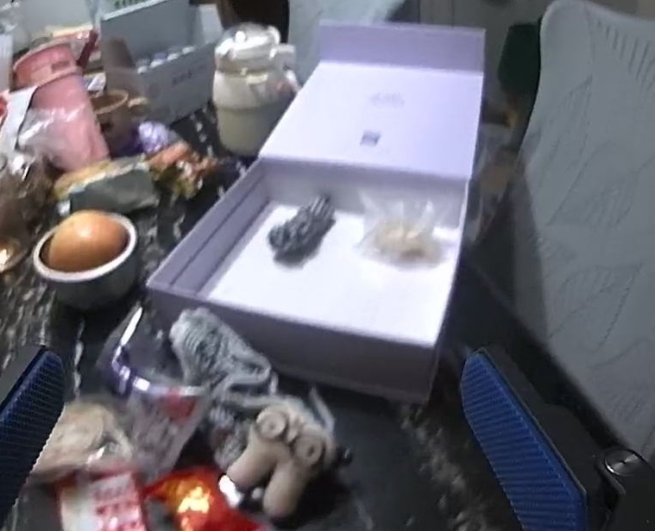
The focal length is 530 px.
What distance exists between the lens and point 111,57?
0.697 m

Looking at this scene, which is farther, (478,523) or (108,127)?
(108,127)

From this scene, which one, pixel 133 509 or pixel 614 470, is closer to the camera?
pixel 614 470

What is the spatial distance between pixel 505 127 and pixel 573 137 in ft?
5.419

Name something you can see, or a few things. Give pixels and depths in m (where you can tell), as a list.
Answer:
- open lilac box [362,352]: 0.355 m
- striped cloth [215,356]: 0.338 m
- round fruit [87,253]: 0.413 m
- clear bag [405,238]

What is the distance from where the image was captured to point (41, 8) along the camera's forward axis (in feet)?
3.107

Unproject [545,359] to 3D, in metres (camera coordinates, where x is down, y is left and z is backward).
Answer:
(0.077, -0.172, -0.390)

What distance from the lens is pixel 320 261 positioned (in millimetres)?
493

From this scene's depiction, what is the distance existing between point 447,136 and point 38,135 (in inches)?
17.45

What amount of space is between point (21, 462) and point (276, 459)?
0.216 meters

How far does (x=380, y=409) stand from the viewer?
0.365m

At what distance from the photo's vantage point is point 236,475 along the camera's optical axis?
0.964 ft

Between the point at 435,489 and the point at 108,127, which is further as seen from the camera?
the point at 108,127

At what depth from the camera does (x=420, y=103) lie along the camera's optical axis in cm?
58.7

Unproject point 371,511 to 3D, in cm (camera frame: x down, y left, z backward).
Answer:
(15.2, -3.0, -30.2)

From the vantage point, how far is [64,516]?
283mm

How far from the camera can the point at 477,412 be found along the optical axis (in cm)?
11.2

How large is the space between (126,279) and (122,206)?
0.484 feet
